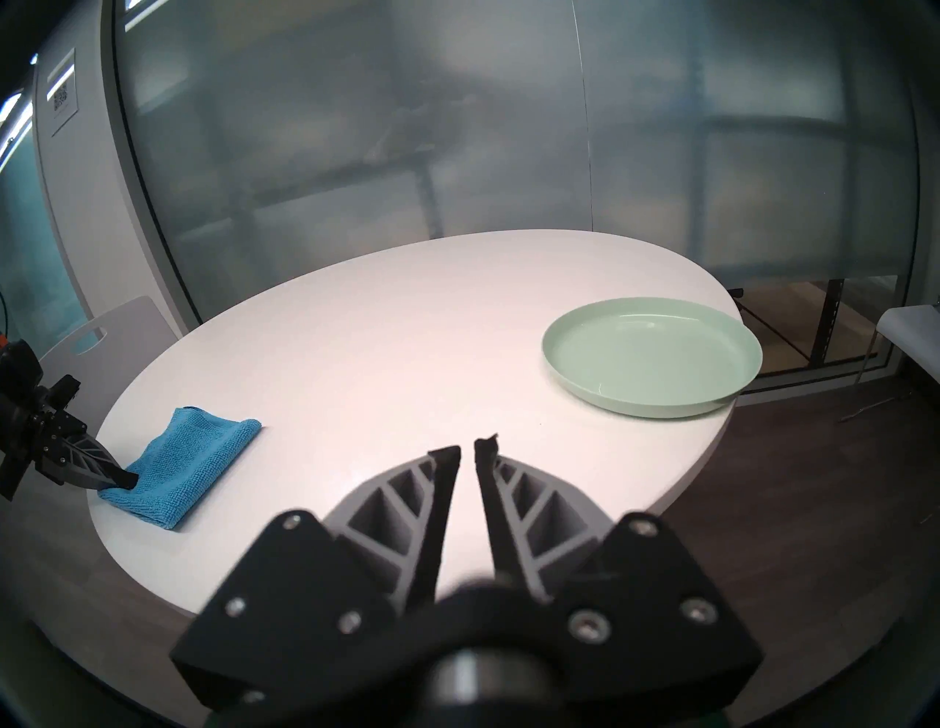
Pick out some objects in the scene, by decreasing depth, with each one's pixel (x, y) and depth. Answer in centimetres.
- light green tray: [648, 357], 31.4 cm
- blue cloth: [175, 469], 27.5 cm

